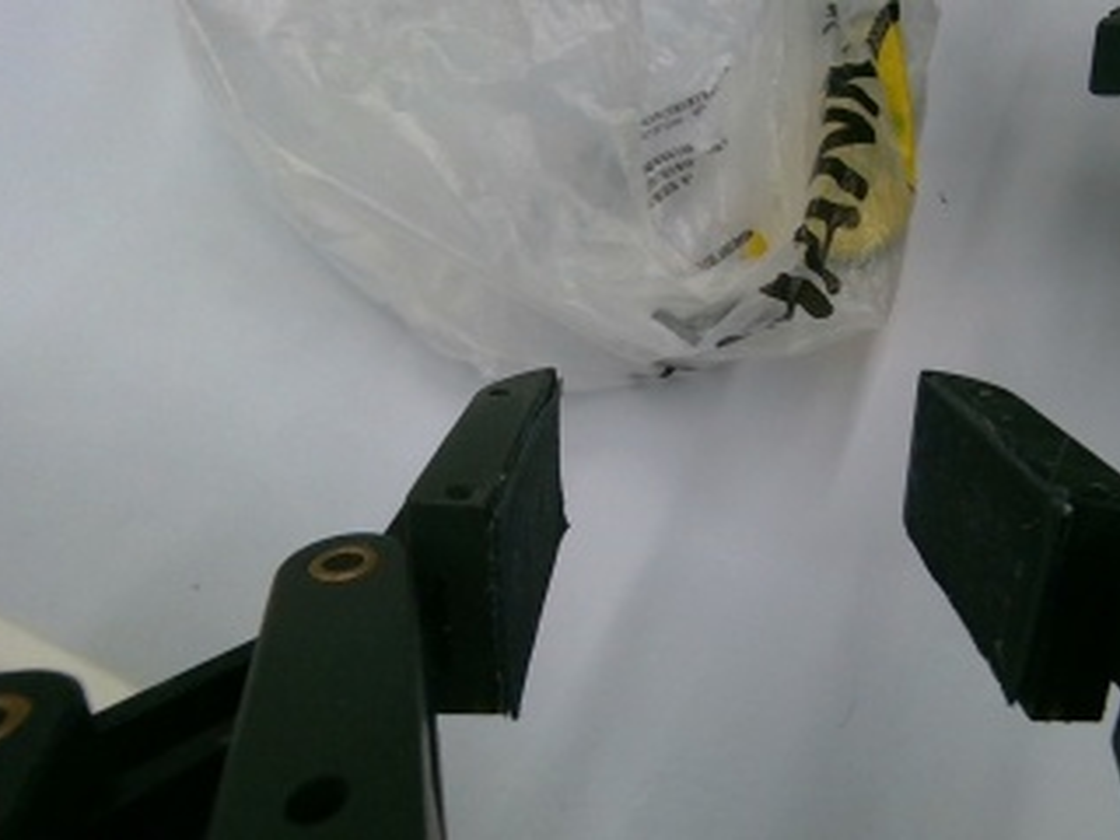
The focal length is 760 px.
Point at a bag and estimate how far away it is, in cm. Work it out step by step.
Location: (596, 176)
Edge pixels: (278, 194), (911, 194)
Apparent size = 911 − 278 = 633 px
Physical size ≈ 16.8 cm
Distance from the camera = focal length × physical size / apparent size = 760 × 16.8 / 633 = 20.2 cm
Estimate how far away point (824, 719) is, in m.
0.187
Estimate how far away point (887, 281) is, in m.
0.194
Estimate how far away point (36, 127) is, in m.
0.218
